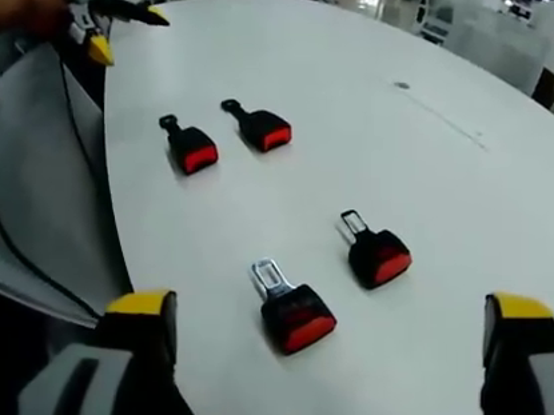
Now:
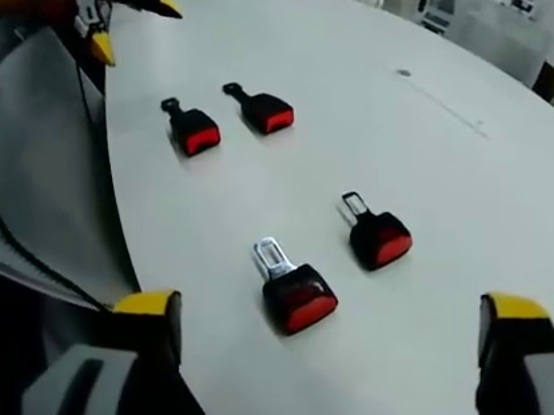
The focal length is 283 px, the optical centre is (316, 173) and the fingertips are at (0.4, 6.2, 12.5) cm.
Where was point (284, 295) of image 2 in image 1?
[283, 315]
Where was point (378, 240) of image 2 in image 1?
[377, 259]
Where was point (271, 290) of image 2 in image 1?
[270, 310]
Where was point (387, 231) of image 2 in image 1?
[386, 250]
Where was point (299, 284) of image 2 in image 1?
[297, 304]
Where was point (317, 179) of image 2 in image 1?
[315, 195]
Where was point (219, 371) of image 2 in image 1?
[217, 384]
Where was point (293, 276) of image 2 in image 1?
[291, 296]
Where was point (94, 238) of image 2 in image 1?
[94, 255]
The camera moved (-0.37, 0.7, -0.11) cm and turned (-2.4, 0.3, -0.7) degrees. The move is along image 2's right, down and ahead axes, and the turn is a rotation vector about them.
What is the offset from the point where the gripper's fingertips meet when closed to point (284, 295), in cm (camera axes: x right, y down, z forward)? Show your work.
Match in image 1: (283, 315)
Lens distortion: too large to triangulate
Estimated depth ≈ 20.5 cm
Right of the camera ≈ -2.5 cm
Down from the camera ≈ 9.5 cm
From the fingertips = (right, down, depth) − fingertips = (-2.5, 9.5, 20.5) − (0.4, 6.2, 12.5) = (-2.9, 3.3, 8.0) cm
Between the fingers? no
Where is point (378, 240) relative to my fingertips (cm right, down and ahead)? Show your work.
Match in image 1: (377, 259)
Lens distortion: small
Corrected for the turn = (377, 259) rotated by (2.4, -0.3, 0.7) degrees = (374, 247)
Shift in y = 247 − 240 = 7 px, too small to triangulate
Estimated depth ≈ 25.0 cm
Right of the camera ≈ 5.7 cm
Down from the camera ≈ 6.2 cm
From the fingertips = (right, down, depth) − fingertips = (5.7, 6.2, 25.0) − (0.4, 6.2, 12.5) = (5.3, 0.0, 12.5) cm
Between the fingers? no
